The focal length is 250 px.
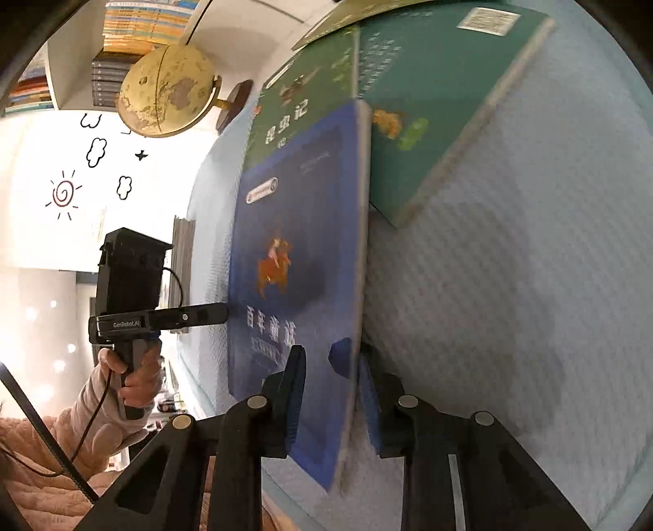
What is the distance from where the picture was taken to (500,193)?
7.3 centimetres

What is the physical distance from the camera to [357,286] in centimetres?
11.4

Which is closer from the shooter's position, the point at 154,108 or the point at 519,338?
the point at 519,338

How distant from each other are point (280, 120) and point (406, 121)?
13.4cm

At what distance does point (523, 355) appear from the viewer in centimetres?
6.5

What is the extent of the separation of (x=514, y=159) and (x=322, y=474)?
19.1 cm

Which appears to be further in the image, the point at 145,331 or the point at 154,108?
the point at 154,108

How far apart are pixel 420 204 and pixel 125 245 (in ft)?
0.906

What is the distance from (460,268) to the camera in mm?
86

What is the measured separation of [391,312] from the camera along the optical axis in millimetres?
109

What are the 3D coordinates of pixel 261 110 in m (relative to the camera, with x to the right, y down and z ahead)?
(-0.078, -0.206, 0.229)

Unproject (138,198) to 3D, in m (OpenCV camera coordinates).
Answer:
(-1.325, -0.629, 1.288)

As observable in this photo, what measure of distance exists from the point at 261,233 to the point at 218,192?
0.229 meters

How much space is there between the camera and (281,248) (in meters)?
0.152

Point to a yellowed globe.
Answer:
[171, 90]

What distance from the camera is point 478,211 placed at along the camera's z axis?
8.0 cm

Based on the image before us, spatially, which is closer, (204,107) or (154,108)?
(154,108)

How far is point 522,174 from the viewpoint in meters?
0.065
